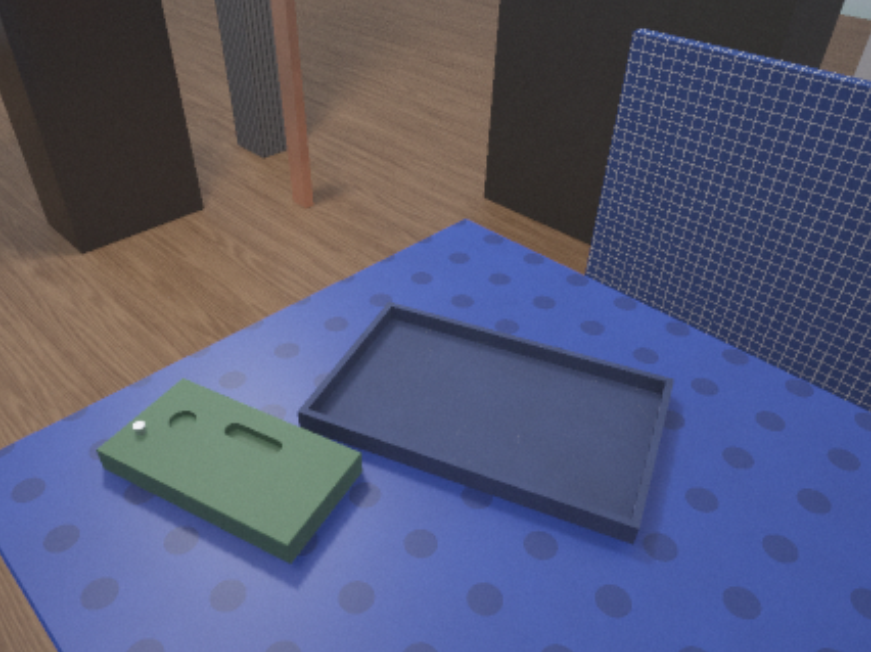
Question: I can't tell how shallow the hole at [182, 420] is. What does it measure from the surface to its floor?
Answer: ~0.5 cm.

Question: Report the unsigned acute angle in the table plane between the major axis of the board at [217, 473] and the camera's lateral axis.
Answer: ~27 degrees.

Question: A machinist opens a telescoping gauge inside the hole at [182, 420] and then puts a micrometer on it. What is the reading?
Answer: ~1.9 cm.

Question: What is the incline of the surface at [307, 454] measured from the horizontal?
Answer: ~0 degrees.

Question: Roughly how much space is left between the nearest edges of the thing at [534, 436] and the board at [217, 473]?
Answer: ~1.3 cm.

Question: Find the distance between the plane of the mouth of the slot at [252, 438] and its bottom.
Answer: ~0.7 cm.

